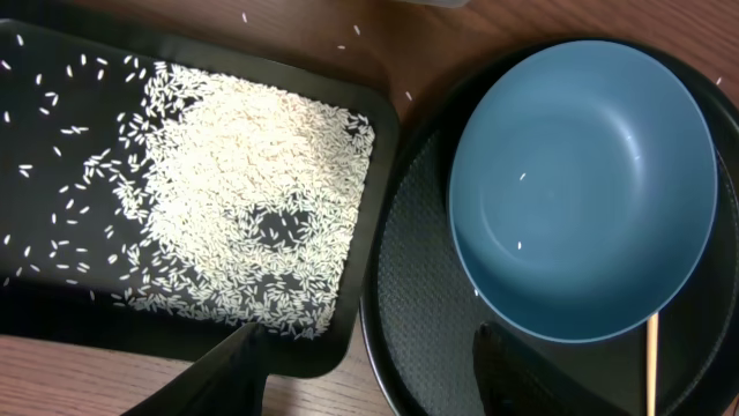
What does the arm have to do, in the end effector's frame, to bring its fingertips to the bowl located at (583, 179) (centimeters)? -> right 17; down 4; forward 21
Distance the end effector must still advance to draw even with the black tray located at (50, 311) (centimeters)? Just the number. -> 11
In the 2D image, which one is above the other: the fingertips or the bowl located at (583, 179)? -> the bowl located at (583, 179)
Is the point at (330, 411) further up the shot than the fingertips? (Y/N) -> N
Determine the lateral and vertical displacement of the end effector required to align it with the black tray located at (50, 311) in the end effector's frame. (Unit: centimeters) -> left 21; down 9
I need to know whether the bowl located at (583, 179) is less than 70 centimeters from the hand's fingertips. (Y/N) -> Y
